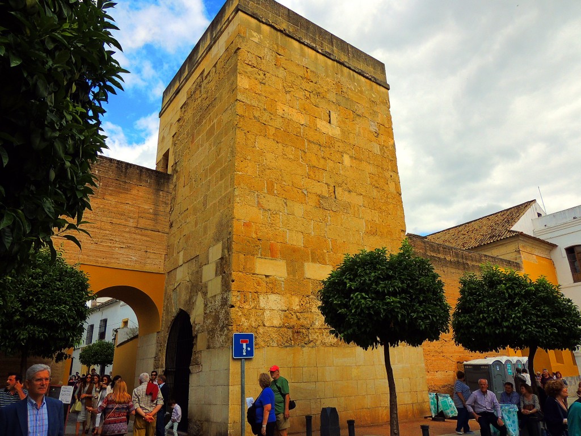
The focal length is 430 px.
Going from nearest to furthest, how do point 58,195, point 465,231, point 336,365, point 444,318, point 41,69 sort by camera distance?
point 41,69 < point 58,195 < point 444,318 < point 336,365 < point 465,231

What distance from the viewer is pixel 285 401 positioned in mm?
6168

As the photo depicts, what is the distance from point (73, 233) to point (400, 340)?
24.6 feet

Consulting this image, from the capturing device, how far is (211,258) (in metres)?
8.42

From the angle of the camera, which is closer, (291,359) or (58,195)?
(58,195)

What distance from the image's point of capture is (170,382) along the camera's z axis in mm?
9211

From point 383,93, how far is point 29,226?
35.7ft

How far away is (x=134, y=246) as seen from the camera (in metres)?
10.5

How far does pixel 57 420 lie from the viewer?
9.77 ft

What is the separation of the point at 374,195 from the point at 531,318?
4277mm

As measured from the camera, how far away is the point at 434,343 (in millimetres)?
13031

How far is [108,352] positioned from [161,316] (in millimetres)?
15343

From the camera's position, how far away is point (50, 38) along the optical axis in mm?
2764

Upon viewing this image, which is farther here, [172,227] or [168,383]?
[172,227]

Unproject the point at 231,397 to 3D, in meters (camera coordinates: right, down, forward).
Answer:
(-0.94, 2.89, 6.91)

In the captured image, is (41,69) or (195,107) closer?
(41,69)

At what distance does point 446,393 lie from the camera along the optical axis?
38.8ft

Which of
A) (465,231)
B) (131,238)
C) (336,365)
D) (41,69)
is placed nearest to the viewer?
(41,69)

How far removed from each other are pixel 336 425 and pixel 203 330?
300 centimetres

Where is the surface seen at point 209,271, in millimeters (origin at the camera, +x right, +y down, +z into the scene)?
(-1579, 1047, 8391)

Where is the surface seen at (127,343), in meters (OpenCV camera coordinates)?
(-5.34, 4.11, 14.07)

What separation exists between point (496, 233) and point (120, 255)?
705 inches

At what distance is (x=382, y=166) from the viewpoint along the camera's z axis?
11.1 metres
